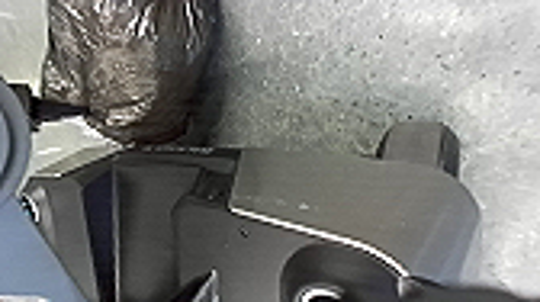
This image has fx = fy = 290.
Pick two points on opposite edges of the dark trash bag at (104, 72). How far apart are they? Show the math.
Real size ≈ 24.1 cm
Opposite edges: (43, 72), (200, 72)
Size in pixels = 200 - 43 = 157 px
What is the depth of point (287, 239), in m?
0.21
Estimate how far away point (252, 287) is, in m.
0.24
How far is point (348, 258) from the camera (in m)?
0.18
